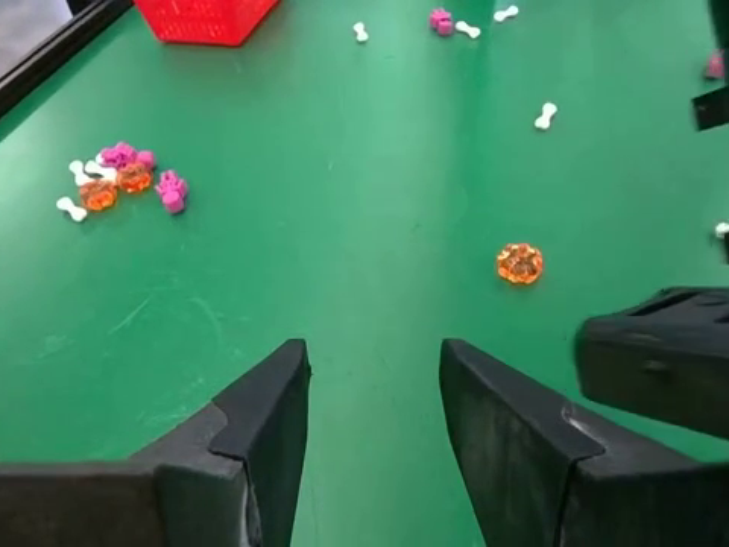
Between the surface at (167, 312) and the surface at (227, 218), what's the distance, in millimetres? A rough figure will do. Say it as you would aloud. Seventy-four millimetres.
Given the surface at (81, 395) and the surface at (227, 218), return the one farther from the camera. The surface at (227, 218).
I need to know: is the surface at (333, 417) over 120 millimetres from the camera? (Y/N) Y.
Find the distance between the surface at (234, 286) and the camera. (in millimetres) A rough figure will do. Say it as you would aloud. Two hundred sixty-six millimetres.
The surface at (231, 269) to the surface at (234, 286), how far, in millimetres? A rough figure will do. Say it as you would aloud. Twelve millimetres.
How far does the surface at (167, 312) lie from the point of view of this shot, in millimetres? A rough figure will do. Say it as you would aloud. Two hundred fifty-four millimetres.
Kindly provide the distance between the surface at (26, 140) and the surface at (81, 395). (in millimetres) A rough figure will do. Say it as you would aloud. Two hundred forty-nine millimetres.
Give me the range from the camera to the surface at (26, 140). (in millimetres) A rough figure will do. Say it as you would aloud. Three hundred sixty-two millimetres.
